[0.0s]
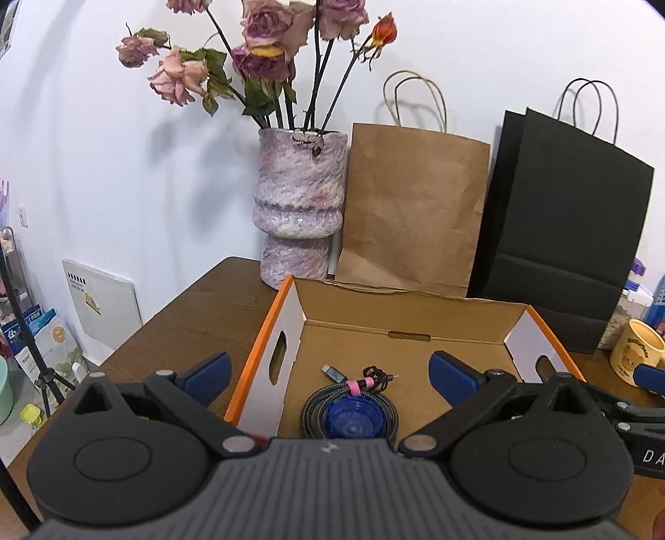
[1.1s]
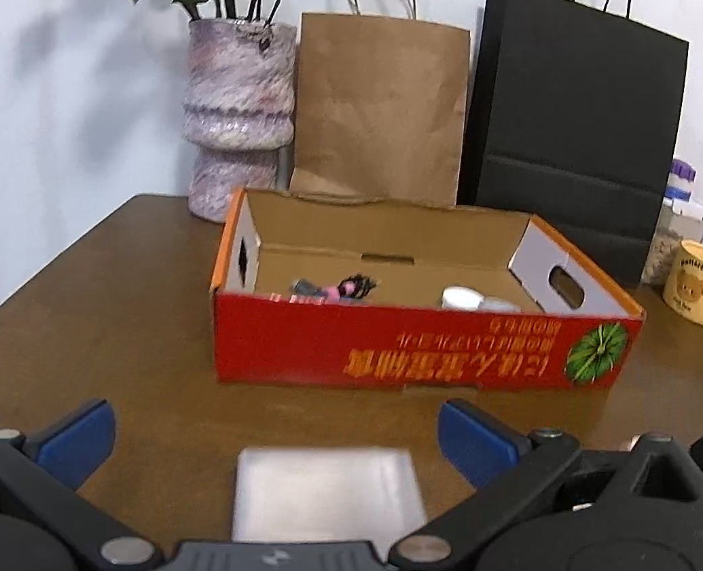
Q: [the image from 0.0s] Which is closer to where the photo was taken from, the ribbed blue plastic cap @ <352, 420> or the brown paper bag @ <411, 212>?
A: the ribbed blue plastic cap
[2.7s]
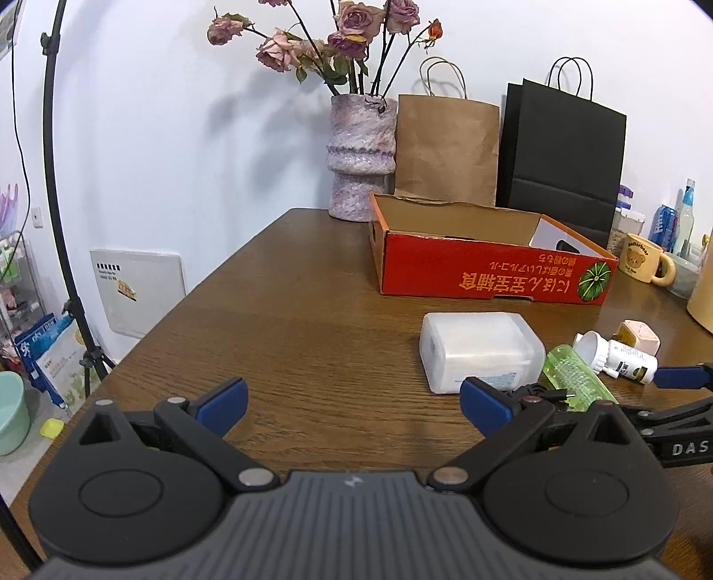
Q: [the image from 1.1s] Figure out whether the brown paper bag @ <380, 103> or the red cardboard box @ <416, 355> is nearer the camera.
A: the red cardboard box
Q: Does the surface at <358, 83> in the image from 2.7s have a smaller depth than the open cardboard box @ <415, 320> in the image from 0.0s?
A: no
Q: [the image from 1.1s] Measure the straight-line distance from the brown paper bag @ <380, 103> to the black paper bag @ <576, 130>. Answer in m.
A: 0.235 m
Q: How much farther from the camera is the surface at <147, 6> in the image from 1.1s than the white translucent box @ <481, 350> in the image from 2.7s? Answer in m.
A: 0.363 m
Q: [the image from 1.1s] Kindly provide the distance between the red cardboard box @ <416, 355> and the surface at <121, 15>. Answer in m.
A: 0.600 m
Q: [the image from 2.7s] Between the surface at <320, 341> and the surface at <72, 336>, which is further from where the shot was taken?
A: the surface at <72, 336>
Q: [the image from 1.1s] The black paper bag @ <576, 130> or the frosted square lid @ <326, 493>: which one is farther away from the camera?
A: the black paper bag
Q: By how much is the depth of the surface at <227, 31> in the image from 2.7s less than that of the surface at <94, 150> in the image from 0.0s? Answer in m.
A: 0.162 m
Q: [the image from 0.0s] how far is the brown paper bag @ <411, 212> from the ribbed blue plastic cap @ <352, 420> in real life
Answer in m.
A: 0.294 m
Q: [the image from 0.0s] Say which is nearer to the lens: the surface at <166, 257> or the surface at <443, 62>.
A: the surface at <443, 62>
